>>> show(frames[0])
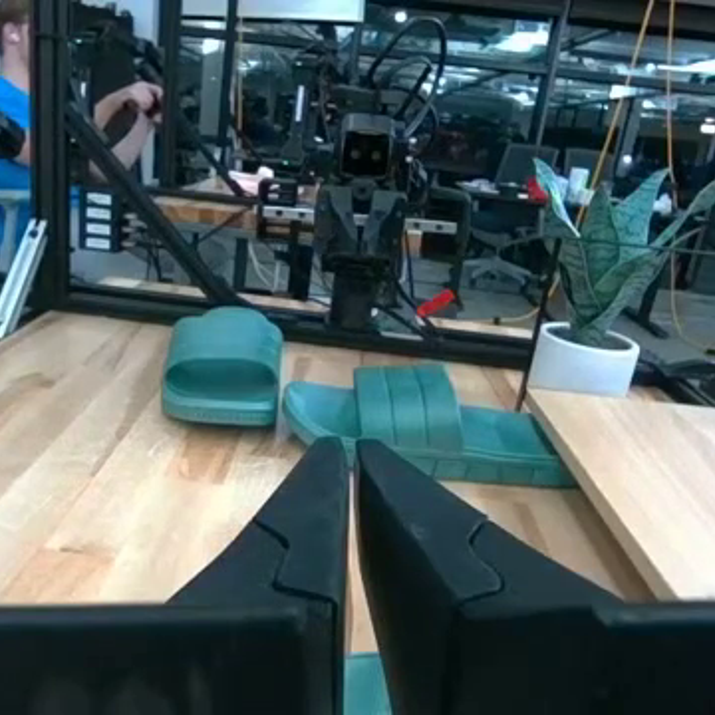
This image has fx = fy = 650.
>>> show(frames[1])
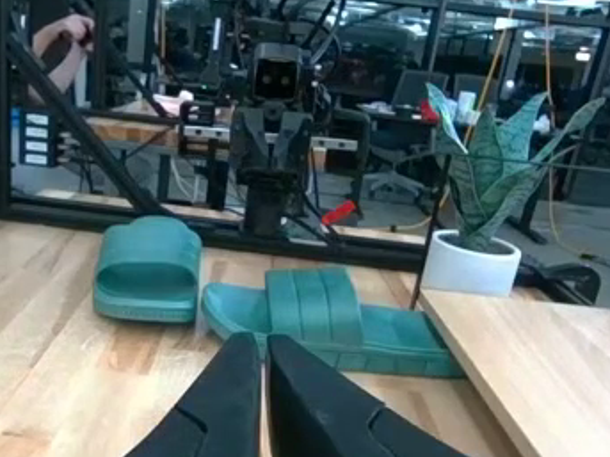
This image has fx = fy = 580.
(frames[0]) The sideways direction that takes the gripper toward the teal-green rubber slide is left.
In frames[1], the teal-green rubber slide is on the left.
